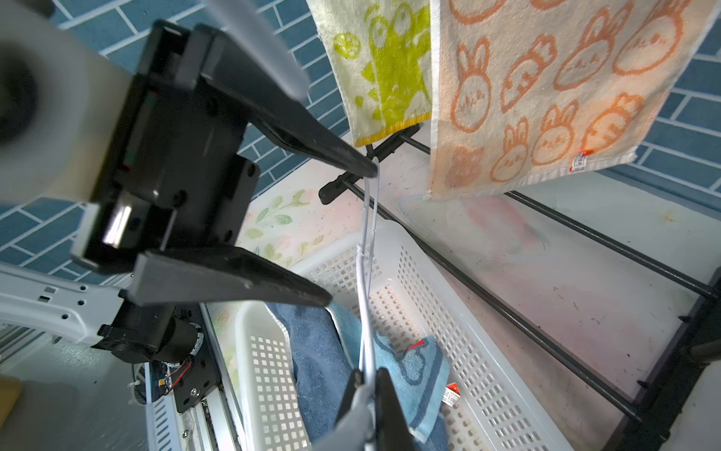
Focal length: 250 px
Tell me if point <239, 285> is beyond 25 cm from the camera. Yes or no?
no
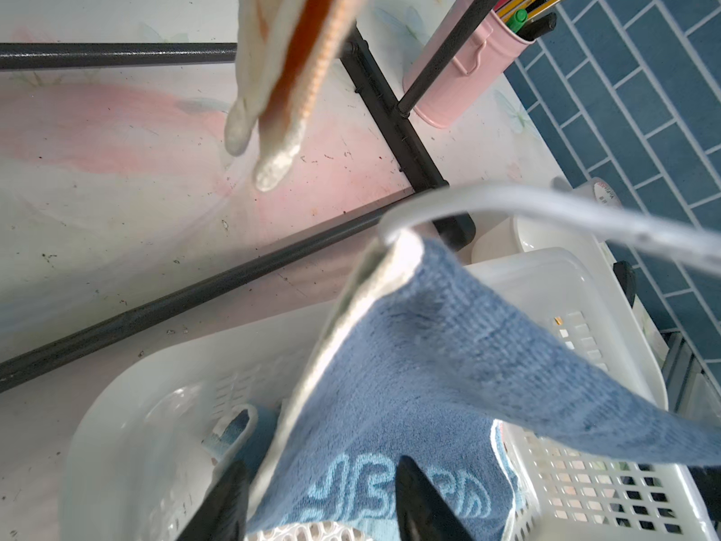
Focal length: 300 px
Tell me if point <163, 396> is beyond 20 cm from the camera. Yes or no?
no
